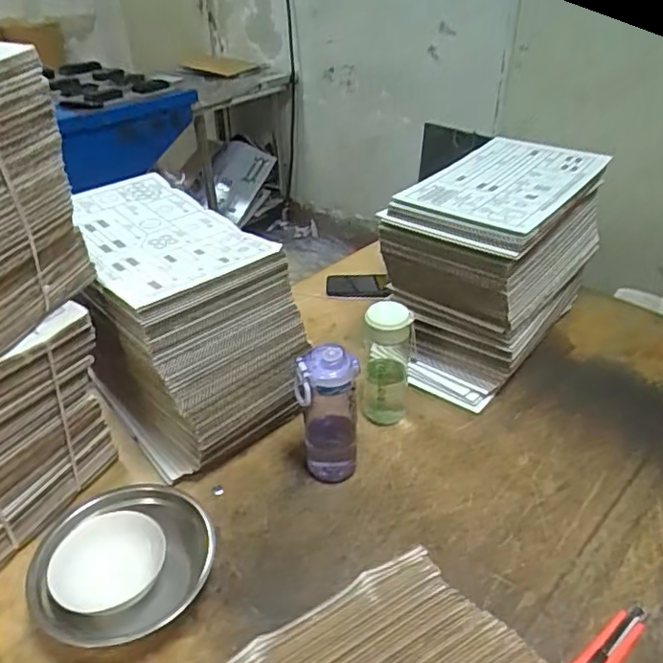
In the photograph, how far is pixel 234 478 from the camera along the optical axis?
893 millimetres

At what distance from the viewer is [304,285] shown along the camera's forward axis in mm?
1362

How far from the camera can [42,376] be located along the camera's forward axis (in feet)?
2.37

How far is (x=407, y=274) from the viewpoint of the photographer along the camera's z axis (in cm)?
102.5

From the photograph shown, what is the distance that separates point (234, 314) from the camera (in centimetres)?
80.3

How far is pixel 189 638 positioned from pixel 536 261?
2.408 ft

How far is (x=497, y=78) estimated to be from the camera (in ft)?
7.26

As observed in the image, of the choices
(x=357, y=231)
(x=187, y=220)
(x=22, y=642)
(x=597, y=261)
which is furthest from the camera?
(x=357, y=231)

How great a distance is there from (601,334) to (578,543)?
506mm

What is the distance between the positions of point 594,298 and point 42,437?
3.702 feet

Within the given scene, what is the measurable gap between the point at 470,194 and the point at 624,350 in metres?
0.43

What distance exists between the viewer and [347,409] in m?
0.89

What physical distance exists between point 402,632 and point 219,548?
383mm

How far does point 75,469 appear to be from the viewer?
2.755 ft

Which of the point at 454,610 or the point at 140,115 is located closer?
the point at 454,610

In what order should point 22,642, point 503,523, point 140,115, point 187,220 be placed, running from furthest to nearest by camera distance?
point 140,115, point 187,220, point 503,523, point 22,642

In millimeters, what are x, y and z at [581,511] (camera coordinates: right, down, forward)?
(346, 249, 829)

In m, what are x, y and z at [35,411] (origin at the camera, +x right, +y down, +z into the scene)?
(-0.363, 0.098, 0.734)

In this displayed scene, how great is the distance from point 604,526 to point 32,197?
82.1 centimetres

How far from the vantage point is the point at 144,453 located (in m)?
0.92

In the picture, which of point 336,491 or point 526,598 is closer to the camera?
point 526,598

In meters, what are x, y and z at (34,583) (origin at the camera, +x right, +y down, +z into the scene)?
(-0.341, 0.289, 0.684)
